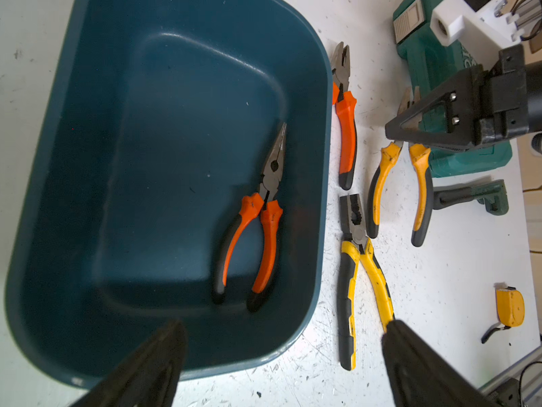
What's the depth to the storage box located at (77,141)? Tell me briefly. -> The depth of the storage box located at (77,141) is 132 millimeters.
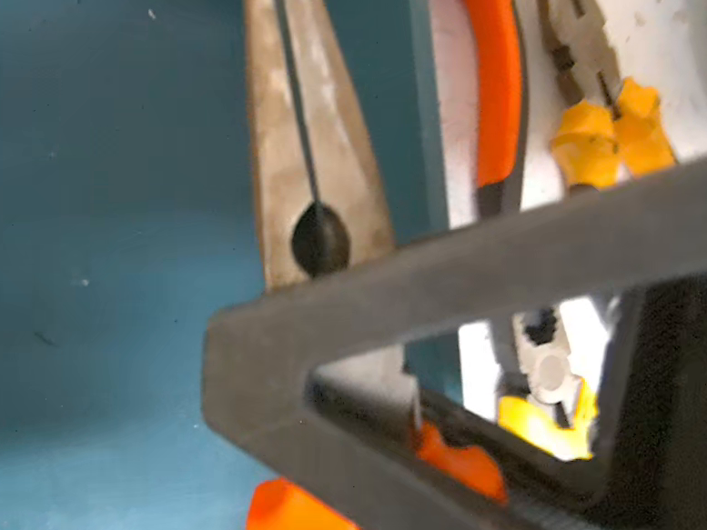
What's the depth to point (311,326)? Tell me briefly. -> The depth of point (311,326) is 75 millimeters.
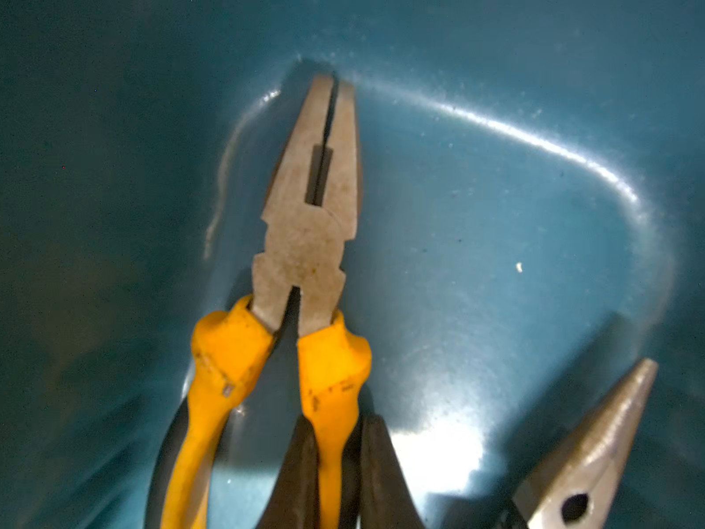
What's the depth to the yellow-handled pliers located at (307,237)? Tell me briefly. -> The depth of the yellow-handled pliers located at (307,237) is 80 millimeters.
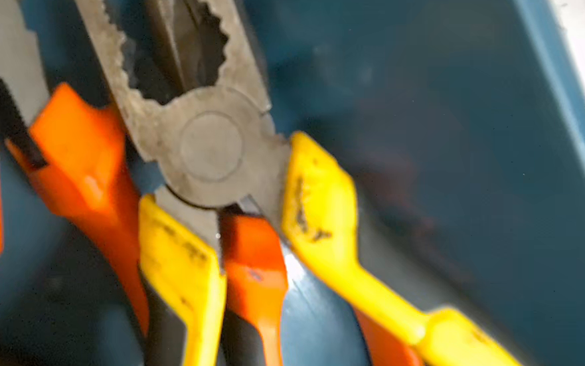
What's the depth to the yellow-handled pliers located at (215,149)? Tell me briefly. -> The depth of the yellow-handled pliers located at (215,149) is 86 millimeters.
